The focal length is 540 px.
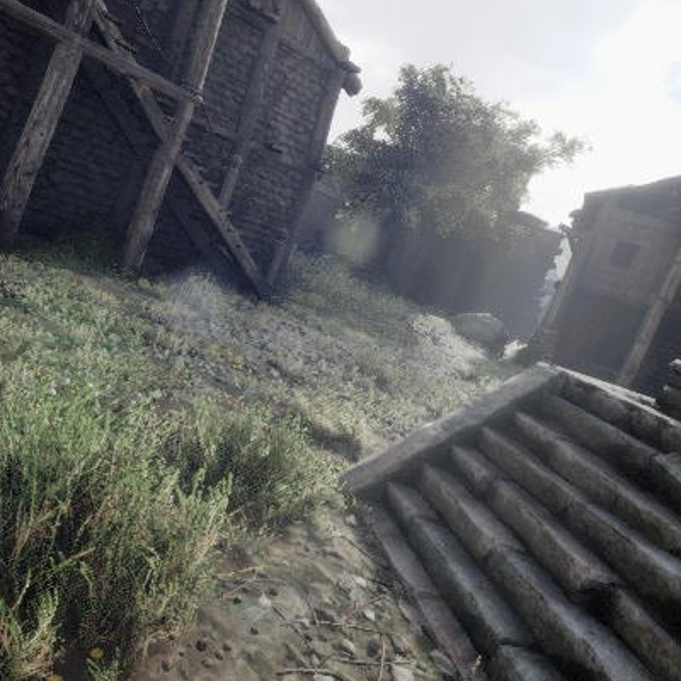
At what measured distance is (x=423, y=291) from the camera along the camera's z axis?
3367 centimetres

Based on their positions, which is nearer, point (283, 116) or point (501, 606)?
point (501, 606)

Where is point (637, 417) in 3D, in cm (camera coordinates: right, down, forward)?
(220, 53, 448)

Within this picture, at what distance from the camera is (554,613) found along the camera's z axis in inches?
135

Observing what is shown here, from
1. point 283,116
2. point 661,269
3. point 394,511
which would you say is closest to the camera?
point 394,511

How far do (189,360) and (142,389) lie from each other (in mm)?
1550

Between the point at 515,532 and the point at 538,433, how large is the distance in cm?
91

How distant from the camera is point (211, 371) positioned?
6550mm

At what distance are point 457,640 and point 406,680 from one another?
61 centimetres

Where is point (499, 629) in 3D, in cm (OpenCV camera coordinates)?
(87, 160, 348)

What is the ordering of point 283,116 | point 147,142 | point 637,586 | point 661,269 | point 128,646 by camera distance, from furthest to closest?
1. point 661,269
2. point 283,116
3. point 147,142
4. point 637,586
5. point 128,646

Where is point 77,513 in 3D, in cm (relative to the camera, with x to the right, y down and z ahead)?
(-136, 87, 282)

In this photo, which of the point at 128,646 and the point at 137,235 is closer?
the point at 128,646

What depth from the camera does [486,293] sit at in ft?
98.9

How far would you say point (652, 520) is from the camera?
380 cm

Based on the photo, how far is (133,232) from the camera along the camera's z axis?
10.2m

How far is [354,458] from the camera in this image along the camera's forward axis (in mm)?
5743

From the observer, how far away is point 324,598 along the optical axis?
350 centimetres

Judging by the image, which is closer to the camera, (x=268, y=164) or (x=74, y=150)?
(x=74, y=150)

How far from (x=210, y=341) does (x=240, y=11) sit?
896 cm

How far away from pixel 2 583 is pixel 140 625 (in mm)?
603

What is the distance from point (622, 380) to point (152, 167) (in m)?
16.0

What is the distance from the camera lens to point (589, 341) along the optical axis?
2346cm
